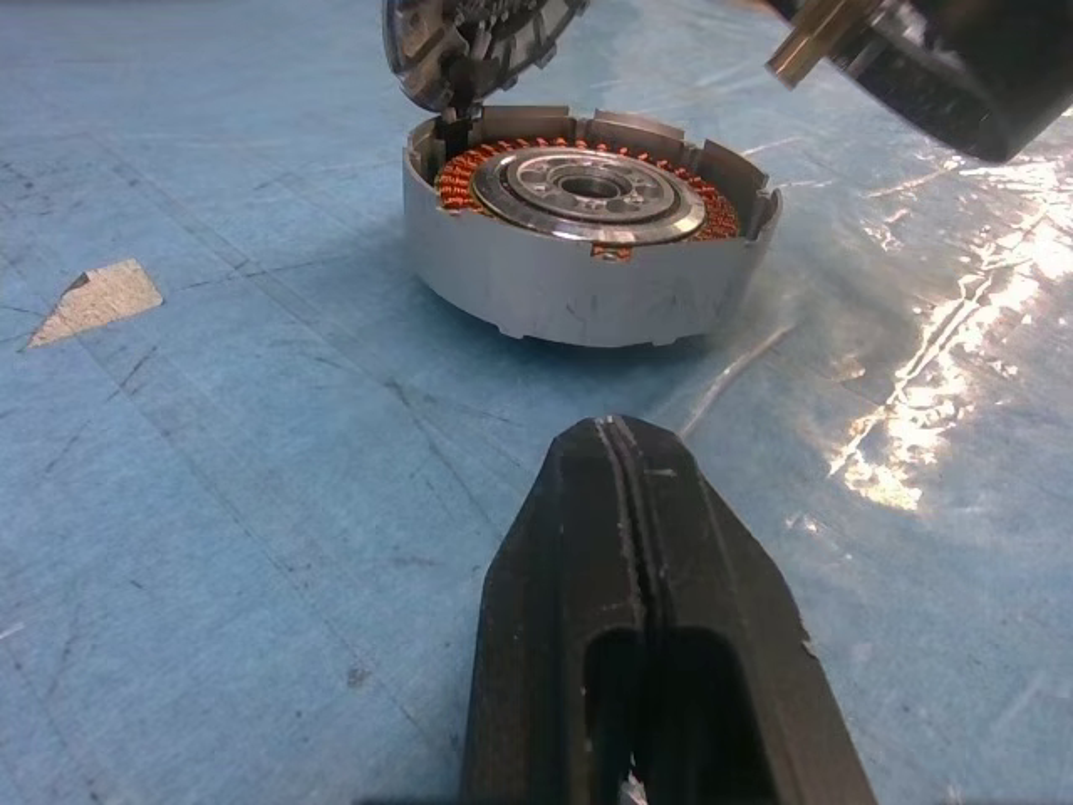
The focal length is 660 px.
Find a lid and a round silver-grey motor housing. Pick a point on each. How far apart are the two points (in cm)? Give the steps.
Lid: pixel (456, 51), depth ~ 16.6 cm
Round silver-grey motor housing: pixel (520, 267), depth ~ 13.6 cm
Offset across the image ~ 6.4 cm
Depth offset = 16.6 - 13.6 = 3.0 cm
Distance = sqrt(offset across the image**2 + depth offset**2) = sqrt(6.4**2 + 3.0**2) = 7.1 cm
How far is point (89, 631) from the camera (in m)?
0.094
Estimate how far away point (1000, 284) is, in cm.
21.4
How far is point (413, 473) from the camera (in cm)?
12.4
